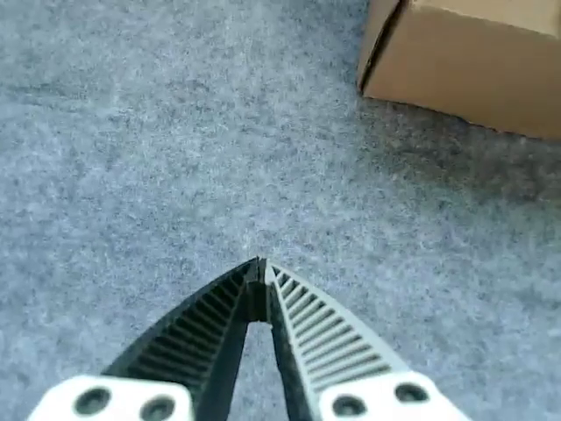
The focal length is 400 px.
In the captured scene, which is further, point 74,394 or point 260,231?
point 260,231

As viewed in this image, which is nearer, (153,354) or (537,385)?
(153,354)

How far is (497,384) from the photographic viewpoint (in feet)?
0.493

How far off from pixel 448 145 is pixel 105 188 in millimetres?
141

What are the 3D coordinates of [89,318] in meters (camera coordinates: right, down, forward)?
(-0.069, 0.042, 0.150)

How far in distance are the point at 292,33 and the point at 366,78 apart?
41mm

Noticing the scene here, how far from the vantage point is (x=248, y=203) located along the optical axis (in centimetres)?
15.8

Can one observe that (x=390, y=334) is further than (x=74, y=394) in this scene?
Yes

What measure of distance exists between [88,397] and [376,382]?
0.173 ft

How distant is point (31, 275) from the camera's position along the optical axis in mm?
152

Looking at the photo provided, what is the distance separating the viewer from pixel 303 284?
0.110m

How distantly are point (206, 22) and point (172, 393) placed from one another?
0.150 metres

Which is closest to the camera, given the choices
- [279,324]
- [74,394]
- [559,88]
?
[74,394]

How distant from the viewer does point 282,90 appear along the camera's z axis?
0.547 feet

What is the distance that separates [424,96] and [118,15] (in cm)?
13.1

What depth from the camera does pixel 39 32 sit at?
0.168 metres

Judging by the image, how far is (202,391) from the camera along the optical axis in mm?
78

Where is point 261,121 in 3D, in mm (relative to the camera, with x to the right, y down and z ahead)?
(-5, -35, 164)

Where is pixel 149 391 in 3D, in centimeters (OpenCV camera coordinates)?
(-2.3, 3.4, 7.2)

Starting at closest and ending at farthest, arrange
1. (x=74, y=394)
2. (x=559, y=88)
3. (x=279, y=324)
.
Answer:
(x=74, y=394)
(x=279, y=324)
(x=559, y=88)

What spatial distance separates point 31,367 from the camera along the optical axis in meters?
0.146

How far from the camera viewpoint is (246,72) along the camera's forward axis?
16.7 cm

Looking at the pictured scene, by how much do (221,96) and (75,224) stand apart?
77mm
